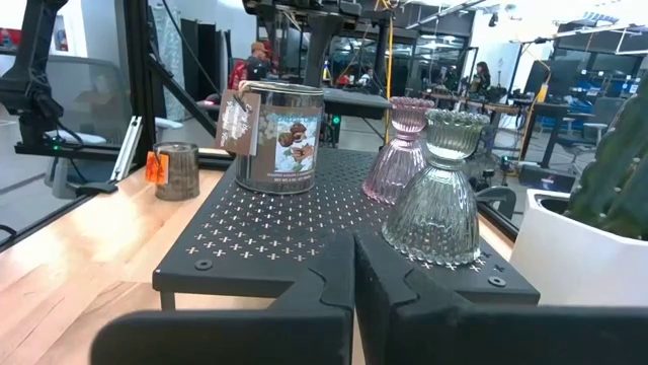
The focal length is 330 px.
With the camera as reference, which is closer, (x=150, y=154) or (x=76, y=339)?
(x=76, y=339)

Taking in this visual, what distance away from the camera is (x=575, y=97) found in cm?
423.1

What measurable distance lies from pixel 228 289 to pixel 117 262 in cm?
29.9

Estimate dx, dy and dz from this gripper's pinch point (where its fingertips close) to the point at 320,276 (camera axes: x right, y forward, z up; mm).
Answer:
(-11, -39, -1)

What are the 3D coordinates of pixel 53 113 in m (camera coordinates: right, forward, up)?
(-0.593, 0.720, 0.160)

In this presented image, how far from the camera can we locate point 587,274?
0.286 meters

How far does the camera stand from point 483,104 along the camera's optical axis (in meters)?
4.236

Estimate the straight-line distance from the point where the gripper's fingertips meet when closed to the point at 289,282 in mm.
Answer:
82

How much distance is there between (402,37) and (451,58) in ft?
2.466

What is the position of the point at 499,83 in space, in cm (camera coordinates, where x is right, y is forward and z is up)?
(246.4, 449.4, 139.9)

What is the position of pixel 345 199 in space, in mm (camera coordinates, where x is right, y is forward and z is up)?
(23, 304, -13)

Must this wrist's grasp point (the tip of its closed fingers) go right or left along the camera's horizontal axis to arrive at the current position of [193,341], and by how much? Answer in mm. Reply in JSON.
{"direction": "left", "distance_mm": 24}

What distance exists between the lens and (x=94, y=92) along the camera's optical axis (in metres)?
1.892

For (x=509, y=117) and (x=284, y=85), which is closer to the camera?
(x=284, y=85)

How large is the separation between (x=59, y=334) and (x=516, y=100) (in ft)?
14.068

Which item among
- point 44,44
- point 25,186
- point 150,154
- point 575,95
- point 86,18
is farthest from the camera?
point 575,95

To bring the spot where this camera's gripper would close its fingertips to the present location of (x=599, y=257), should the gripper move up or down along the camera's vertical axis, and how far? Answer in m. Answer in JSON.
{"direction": "down", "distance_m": 0.043}

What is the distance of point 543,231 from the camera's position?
315 mm

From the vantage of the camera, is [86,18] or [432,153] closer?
[432,153]

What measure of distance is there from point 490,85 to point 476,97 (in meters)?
0.220

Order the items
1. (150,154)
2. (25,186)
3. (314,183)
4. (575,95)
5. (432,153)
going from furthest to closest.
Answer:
1. (575,95)
2. (25,186)
3. (150,154)
4. (314,183)
5. (432,153)

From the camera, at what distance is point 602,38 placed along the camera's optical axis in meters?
3.942

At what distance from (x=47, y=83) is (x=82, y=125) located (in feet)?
4.385

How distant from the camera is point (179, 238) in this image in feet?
0.674

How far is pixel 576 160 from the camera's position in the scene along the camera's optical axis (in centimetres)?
398.9

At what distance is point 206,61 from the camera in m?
5.148

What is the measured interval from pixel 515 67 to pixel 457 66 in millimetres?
717
